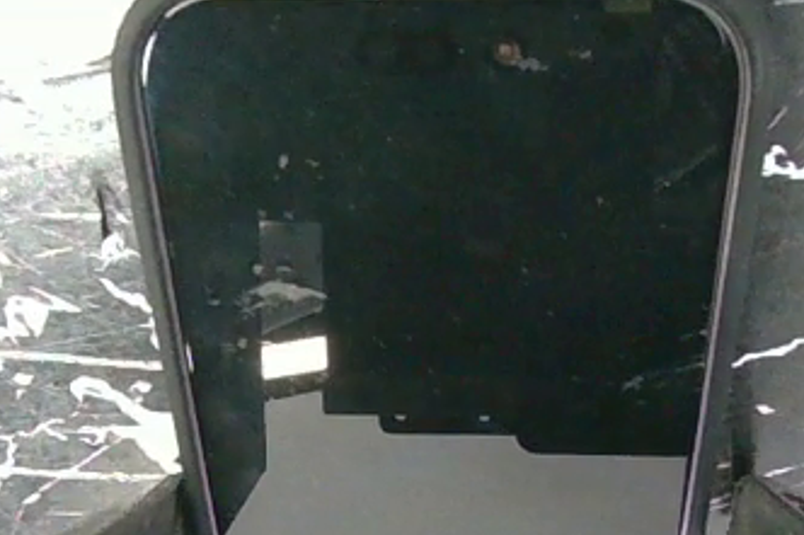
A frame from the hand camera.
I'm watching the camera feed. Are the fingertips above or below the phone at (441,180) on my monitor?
In the picture, the fingertips are below the phone at (441,180).
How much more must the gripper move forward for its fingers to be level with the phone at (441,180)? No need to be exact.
That'd be 8 millimetres.
